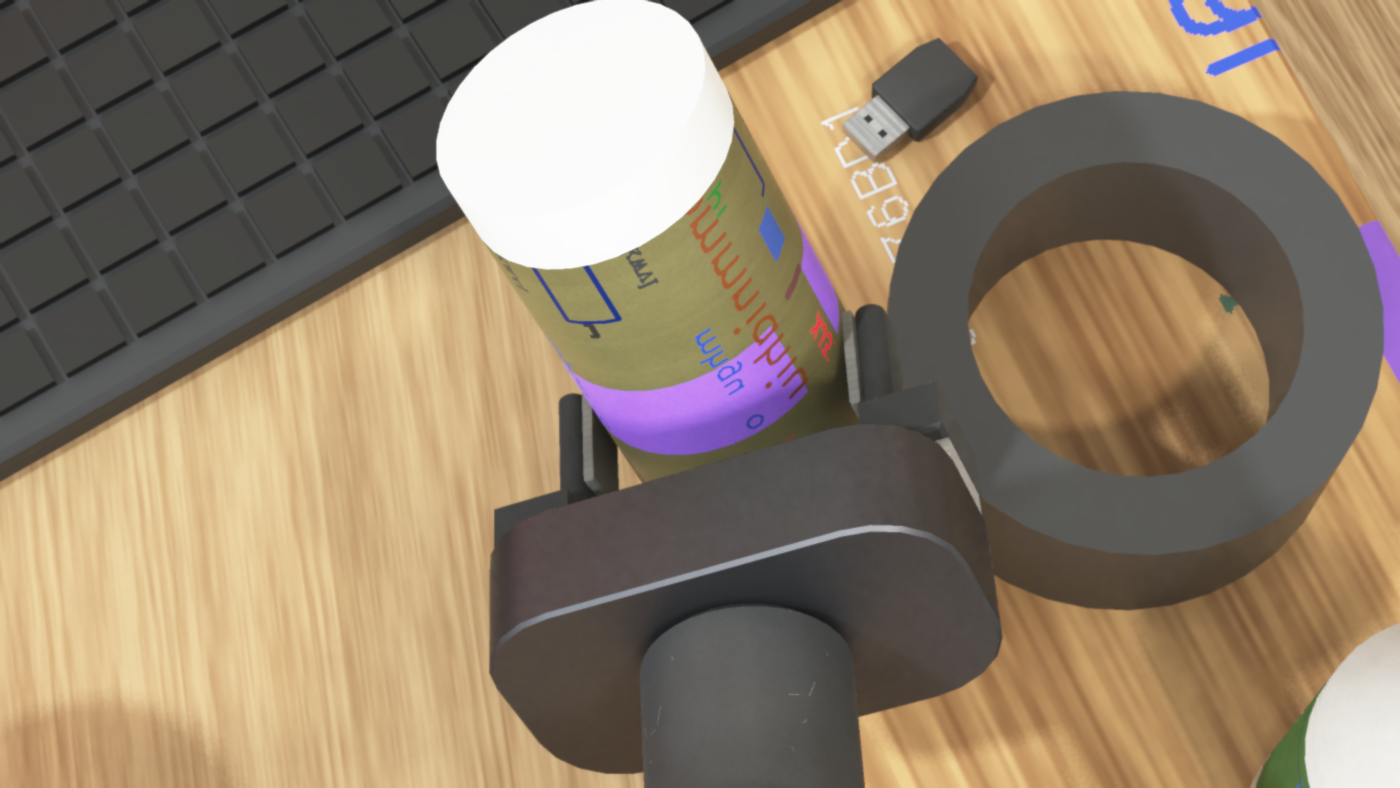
Question: Estimate how far from the lens pixel (1112, 166) is. [centimeters]
Answer: 69 cm.

Question: Estimate how far from the lens pixel (981, 467) is. [centimeters]
Answer: 66 cm.

Question: Estimate how far from the lens the bottle at (647, 236) is. [centimeters]
Answer: 55 cm.

Question: Estimate how far from the lens the USB stick at (911, 99) is. [centimeters]
Answer: 74 cm.

Question: Estimate how far from the lens pixel (958, 70) is. [centimeters]
Answer: 74 cm.

Question: Estimate how far from the lens pixel (346, 86) is. [centimeters]
Answer: 73 cm.

